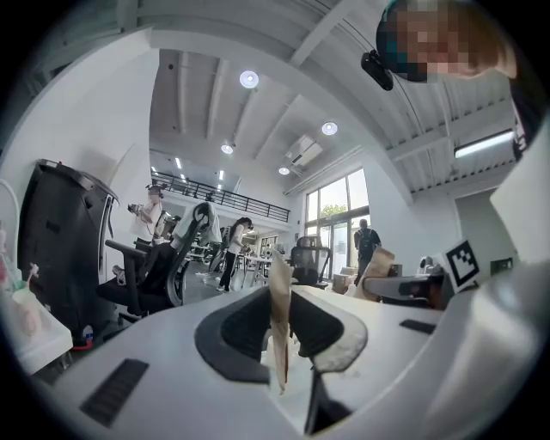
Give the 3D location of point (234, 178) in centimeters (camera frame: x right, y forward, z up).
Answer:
(-229.3, 663.5, 227.9)

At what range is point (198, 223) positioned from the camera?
2.518 ft

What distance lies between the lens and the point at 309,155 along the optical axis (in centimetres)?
494.7

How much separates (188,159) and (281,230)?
5944mm

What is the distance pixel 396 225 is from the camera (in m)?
2.732

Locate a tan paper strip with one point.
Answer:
(278, 309)

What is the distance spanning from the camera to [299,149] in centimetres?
451.4

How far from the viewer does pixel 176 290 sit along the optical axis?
2.225 feet

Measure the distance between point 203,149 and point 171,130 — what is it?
1904mm

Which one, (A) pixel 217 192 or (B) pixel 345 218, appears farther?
(A) pixel 217 192

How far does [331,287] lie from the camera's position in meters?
3.726

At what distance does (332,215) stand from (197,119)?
7326mm

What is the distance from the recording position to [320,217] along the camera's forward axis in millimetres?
5459

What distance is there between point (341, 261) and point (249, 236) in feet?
17.558

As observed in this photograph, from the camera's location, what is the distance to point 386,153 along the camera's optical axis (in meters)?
1.484

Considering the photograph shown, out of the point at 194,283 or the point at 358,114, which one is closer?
the point at 358,114

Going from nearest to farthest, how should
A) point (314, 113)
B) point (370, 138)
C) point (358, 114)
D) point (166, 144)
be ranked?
point (358, 114) → point (370, 138) → point (314, 113) → point (166, 144)

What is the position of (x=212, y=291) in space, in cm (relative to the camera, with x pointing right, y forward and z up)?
(-120.3, 211.4, -135.3)
